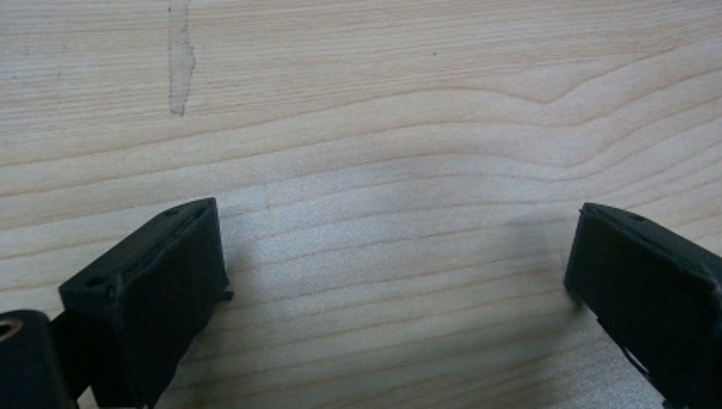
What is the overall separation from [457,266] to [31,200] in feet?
0.378

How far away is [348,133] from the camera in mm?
111

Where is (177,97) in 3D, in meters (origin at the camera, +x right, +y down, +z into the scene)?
(-0.056, -0.033, 0.112)

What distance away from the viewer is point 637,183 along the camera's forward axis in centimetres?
10.8

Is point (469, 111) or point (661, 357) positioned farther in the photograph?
point (469, 111)

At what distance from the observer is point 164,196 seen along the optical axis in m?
0.101

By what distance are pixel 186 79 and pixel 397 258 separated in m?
0.085

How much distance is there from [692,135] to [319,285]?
0.410 ft

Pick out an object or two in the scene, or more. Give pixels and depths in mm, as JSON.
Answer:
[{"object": "pale scuff", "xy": [179, 51], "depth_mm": 119}]

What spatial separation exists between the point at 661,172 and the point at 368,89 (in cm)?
9.2

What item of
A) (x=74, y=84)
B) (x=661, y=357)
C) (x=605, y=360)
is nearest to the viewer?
(x=661, y=357)

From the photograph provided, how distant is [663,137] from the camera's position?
0.115m

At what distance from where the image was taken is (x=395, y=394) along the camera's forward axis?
88 millimetres

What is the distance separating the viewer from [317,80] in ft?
0.386

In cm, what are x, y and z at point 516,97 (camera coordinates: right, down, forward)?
(5.0, -3.4, 11.9)

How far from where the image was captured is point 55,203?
9.8 centimetres

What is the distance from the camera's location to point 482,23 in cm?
13.1

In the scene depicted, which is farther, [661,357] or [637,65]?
[637,65]
